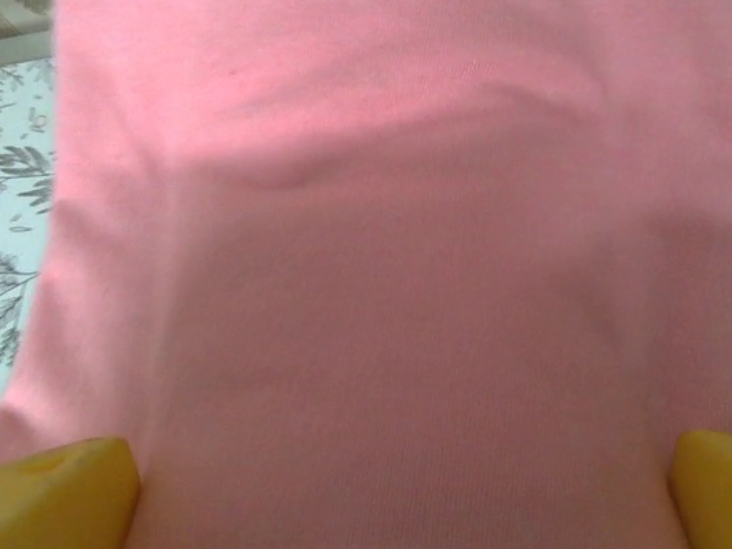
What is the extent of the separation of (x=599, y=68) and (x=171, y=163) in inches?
3.83

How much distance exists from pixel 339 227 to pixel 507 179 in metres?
0.036

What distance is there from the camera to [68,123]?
130 millimetres

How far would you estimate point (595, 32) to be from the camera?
0.374ft

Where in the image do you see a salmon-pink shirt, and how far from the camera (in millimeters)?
(407, 242), 106 millimeters

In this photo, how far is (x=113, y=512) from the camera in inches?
3.56

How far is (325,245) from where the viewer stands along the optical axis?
107 millimetres

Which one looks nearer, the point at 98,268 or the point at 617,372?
the point at 617,372

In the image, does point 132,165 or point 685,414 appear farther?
point 132,165

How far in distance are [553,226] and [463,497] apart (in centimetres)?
5.3

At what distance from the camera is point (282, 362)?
0.101m

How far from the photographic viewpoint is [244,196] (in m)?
0.113

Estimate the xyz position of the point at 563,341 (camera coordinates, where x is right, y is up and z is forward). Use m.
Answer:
(0.037, -0.012, 0.098)

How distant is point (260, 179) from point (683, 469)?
96 mm

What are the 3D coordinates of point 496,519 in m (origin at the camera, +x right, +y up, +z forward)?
(0.021, -0.040, 0.088)

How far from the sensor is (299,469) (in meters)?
0.093

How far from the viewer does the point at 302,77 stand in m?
0.118
